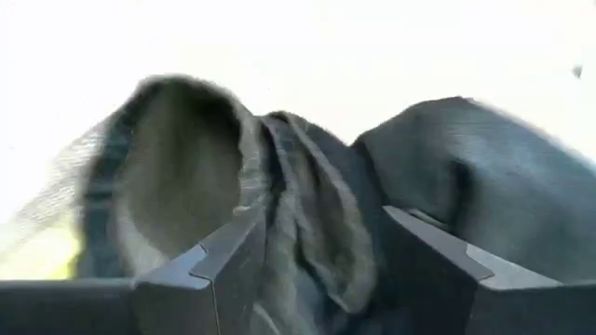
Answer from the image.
Operator: Is pixel (x=60, y=116) set back farther from the camera than pixel (x=264, y=67)?
[a] No
[b] Yes
Robot: [a] No
Operator: how far away is pixel (x=264, y=67) from pixel (x=32, y=163)
[a] 24.0 cm
[b] 14.3 cm
Robot: [a] 24.0 cm
Operator: Pixel (x=417, y=293) — depth?
[a] 8.1 cm
[b] 3.7 cm
Robot: [a] 8.1 cm
Operator: How far from the camera would you say pixel (x=341, y=100) is?
[a] 36.9 cm
[b] 8.8 cm
[c] 18.0 cm
Robot: [a] 36.9 cm
Operator: Let me know whether pixel (x=257, y=99) is farther from the camera than 80 cm.
[a] Yes
[b] No
Robot: [b] No
Operator: I'd like to know the distance between pixel (x=417, y=293) and pixel (x=60, y=116).
[a] 15.0 cm
[b] 7.0 cm
[c] 32.3 cm
[d] 69.5 cm
Robot: [c] 32.3 cm
